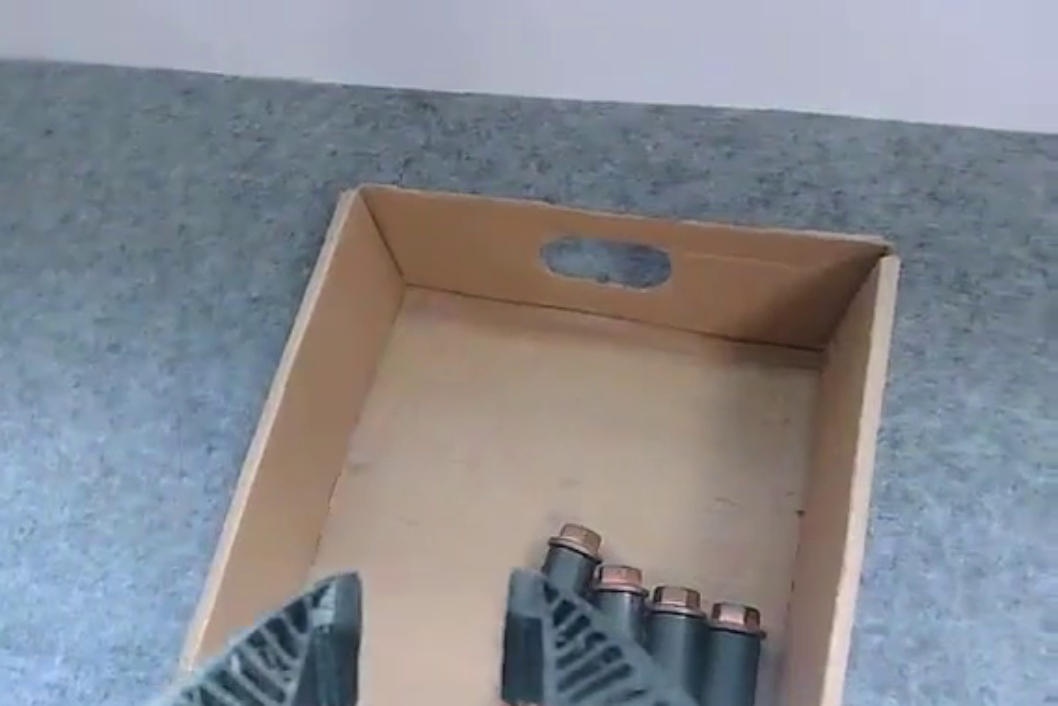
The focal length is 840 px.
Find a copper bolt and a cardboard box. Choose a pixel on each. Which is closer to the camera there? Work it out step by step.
Copper bolt: at (729, 615), depth ≈ 28.9 cm
Cardboard box: at (472, 399), depth ≈ 35.0 cm
Compare the depths: 28.9 < 35.0
Answer: copper bolt
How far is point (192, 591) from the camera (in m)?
0.352
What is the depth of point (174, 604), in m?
0.352
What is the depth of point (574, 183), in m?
0.378
